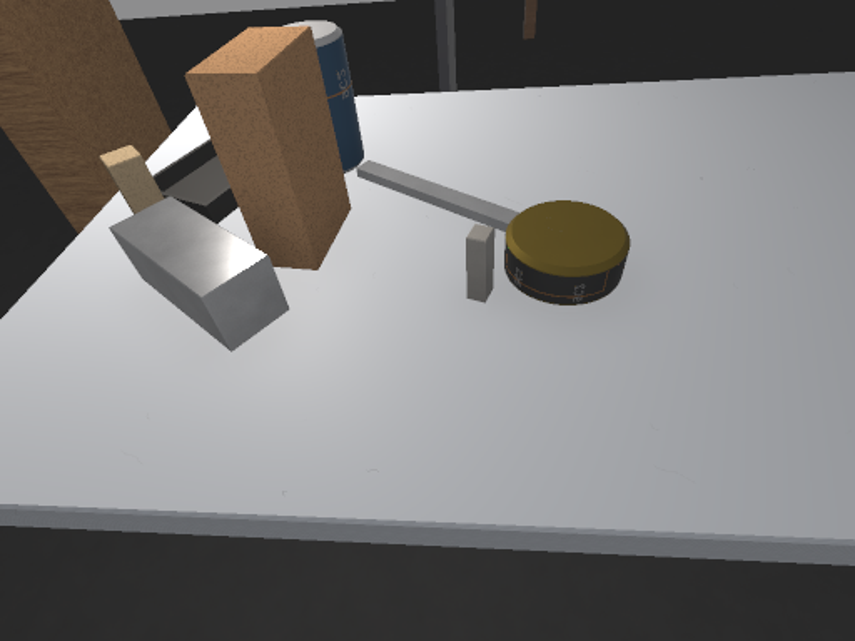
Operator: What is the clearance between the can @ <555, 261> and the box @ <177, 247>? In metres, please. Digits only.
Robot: 0.161
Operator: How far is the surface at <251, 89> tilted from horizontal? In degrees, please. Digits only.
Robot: 89
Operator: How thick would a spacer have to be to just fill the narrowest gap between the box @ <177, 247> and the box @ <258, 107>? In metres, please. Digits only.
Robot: 0.019
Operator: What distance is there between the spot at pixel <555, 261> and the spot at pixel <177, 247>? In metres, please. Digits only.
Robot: 0.255
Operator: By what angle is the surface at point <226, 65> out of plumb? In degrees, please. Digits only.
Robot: 89
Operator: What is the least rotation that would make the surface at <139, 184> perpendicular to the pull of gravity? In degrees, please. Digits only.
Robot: 90
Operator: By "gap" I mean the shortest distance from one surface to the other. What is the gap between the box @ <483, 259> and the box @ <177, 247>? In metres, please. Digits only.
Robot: 0.129
